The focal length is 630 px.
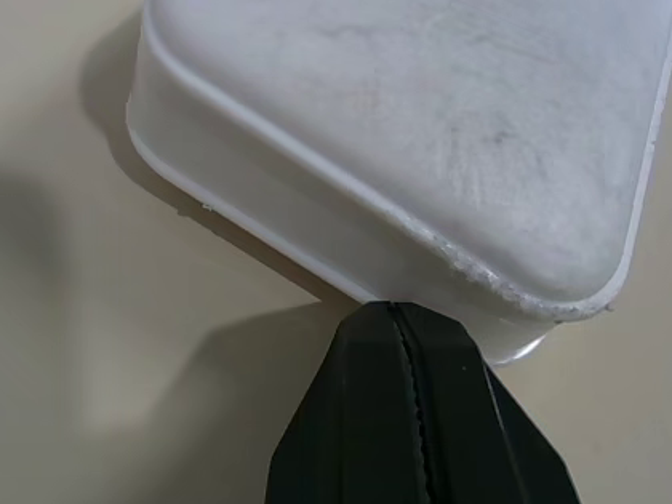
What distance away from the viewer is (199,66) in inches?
3.30

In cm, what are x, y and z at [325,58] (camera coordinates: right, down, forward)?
(-0.1, -2.7, 8.8)

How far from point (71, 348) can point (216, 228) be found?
3.1 cm

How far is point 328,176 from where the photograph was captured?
0.273 ft

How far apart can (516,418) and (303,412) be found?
0.023 metres

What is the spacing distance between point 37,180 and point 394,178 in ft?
0.207

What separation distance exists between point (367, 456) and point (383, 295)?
39 mm

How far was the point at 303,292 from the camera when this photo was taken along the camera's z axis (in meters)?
0.111

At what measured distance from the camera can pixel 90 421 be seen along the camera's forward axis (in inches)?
3.62

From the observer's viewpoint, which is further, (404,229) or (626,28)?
(626,28)

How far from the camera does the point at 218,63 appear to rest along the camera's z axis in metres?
0.084

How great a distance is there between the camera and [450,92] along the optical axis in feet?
0.303

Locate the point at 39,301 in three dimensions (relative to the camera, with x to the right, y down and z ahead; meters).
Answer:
(-0.046, 0.008, 0.098)

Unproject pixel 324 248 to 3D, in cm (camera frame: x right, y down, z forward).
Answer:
(-0.2, 0.0, 9.5)

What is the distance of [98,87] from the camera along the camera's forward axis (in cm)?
12.0

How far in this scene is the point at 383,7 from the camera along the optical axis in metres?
0.097

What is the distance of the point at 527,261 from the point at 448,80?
3.0 centimetres

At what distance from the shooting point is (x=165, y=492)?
3.55 inches
